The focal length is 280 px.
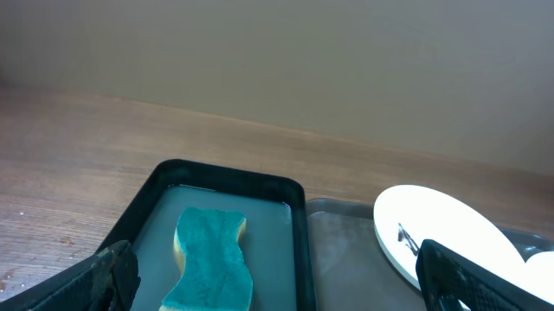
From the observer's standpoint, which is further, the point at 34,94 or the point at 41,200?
the point at 34,94

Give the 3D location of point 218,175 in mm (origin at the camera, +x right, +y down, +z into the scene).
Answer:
(-78, 26, 373)

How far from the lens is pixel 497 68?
1.831 feet

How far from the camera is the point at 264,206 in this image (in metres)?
0.375

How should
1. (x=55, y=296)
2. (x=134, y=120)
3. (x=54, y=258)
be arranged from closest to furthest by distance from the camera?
(x=55, y=296)
(x=54, y=258)
(x=134, y=120)

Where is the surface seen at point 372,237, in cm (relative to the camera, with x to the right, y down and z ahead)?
(12.4, 10.6, 36.7)

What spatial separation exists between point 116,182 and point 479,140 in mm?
737

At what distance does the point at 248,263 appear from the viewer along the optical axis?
0.293 meters

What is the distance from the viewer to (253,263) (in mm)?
295

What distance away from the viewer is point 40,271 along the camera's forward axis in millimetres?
245

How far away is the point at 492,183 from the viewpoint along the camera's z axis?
0.588 meters

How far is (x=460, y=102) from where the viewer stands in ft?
1.951

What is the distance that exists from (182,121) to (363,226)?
381mm

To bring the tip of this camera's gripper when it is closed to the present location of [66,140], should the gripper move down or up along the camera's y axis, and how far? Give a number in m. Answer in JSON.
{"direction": "up", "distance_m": 0.057}

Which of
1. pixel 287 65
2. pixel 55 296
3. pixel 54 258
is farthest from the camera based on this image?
pixel 287 65

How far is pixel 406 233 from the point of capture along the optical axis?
1.208 feet

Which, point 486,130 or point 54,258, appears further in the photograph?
point 486,130

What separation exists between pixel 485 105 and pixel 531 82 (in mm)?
92

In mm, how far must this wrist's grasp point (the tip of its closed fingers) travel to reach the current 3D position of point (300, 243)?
227

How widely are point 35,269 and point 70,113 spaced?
33.2cm

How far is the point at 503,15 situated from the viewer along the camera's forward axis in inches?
20.03

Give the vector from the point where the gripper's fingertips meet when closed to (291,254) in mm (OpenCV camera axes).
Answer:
(16, 77, 220)

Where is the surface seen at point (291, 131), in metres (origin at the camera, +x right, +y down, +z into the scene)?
(0.029, -0.053, 0.608)

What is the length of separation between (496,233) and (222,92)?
0.514 metres

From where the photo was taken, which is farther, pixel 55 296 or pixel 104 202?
pixel 104 202

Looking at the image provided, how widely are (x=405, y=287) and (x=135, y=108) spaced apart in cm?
54.3

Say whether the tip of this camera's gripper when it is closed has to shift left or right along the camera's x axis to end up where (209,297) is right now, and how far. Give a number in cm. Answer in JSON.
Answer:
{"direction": "left", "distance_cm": 5.3}
